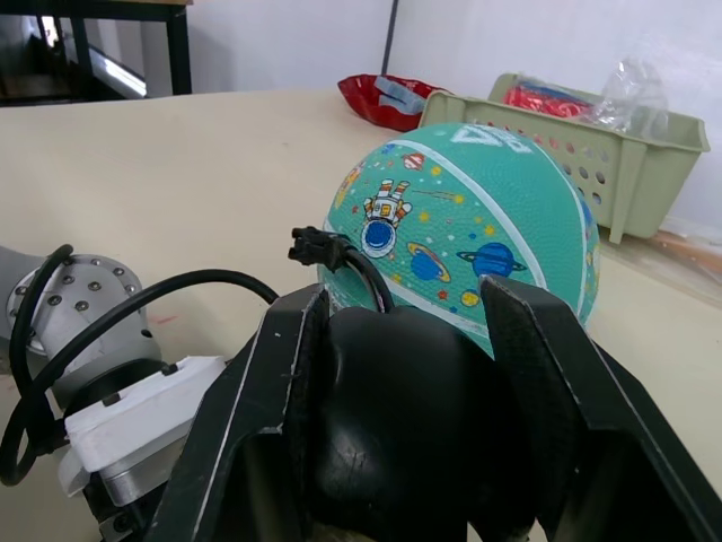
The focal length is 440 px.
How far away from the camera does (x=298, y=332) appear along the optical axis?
7.2cm

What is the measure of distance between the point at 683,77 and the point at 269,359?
2.543ft

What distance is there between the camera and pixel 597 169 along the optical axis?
1.517ft

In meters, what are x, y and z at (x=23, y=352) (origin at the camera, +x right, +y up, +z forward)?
(-0.149, -0.036, 0.190)

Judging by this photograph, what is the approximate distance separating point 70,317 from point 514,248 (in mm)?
207

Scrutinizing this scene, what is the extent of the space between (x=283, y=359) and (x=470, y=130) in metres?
0.208

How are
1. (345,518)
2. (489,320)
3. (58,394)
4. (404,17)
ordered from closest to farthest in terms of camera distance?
(345,518) → (489,320) → (58,394) → (404,17)

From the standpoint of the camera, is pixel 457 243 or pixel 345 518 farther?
pixel 457 243

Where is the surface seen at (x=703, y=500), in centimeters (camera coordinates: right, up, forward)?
(4.1, -2.7, 5.2)

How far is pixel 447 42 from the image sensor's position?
86.4 cm

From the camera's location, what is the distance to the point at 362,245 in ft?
0.738

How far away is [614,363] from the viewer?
0.064 metres

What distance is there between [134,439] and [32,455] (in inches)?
3.47

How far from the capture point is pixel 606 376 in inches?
2.43

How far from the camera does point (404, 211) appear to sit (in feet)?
0.715

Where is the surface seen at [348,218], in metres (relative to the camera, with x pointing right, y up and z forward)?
(-0.008, 0.028, 0.238)

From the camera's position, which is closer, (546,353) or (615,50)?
(546,353)

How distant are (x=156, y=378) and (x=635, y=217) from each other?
1.578ft

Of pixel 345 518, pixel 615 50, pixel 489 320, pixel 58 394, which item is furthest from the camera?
pixel 615 50

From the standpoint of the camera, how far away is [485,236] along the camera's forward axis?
0.204 meters

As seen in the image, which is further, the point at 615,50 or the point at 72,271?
the point at 615,50

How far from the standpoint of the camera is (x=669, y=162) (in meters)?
0.422

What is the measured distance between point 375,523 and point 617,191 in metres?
0.488
